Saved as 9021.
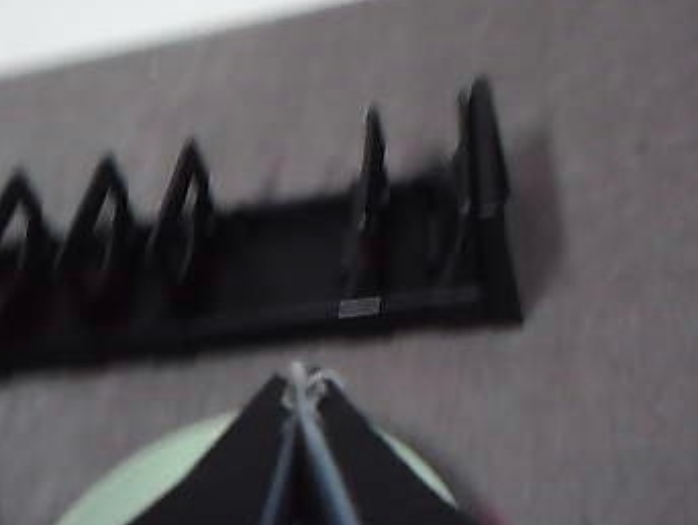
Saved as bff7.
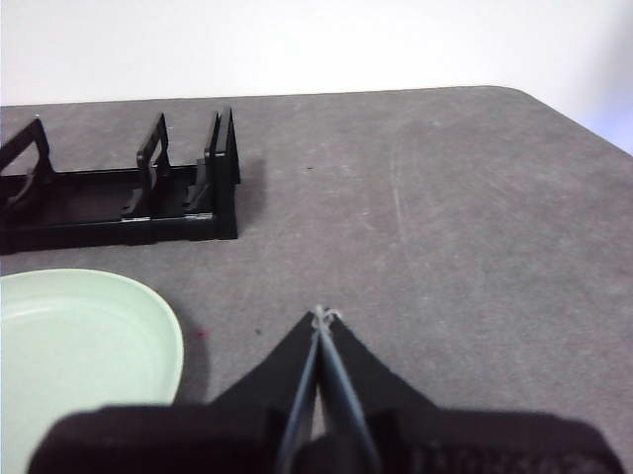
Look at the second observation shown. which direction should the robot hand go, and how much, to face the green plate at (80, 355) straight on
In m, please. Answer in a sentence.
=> To line the gripper up with the green plate at (80, 355), it should move 0.149 meters left and 0.096 meters down.
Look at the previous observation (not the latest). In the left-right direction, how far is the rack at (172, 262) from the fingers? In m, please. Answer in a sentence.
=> To line the gripper up with the rack at (172, 262), it needs to move 0.079 meters left.
